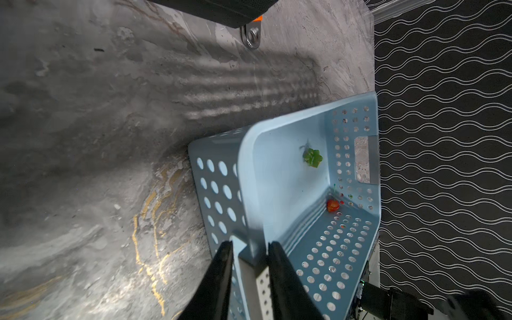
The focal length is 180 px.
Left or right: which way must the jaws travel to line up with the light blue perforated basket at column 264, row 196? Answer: right
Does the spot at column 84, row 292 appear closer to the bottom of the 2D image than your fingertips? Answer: yes
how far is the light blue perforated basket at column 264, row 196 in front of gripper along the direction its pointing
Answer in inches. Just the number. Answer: 4.3
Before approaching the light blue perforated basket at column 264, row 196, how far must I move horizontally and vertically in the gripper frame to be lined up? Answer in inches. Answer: right by 0.5; down by 2.1
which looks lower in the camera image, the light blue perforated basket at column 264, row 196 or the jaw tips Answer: the jaw tips
